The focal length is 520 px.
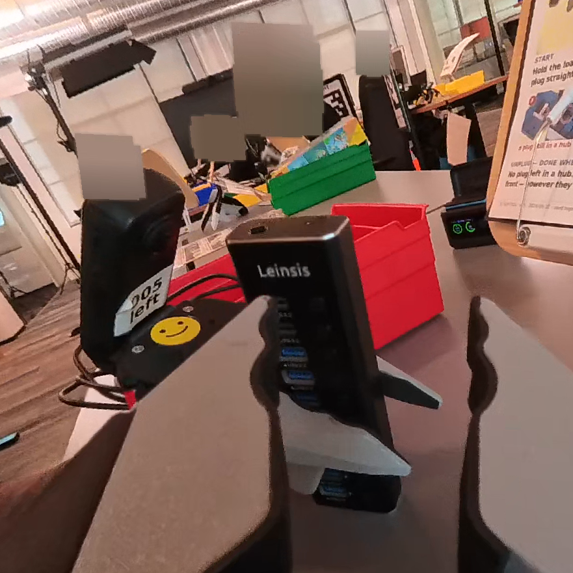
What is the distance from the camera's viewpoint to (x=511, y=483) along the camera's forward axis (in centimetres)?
7.1

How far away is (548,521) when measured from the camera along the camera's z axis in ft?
0.210

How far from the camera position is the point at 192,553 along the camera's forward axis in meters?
0.067

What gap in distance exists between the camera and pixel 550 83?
335 millimetres

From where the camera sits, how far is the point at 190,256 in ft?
4.778

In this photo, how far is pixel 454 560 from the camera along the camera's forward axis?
0.225 metres

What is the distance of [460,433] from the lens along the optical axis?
309 mm

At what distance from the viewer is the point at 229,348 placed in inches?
4.42
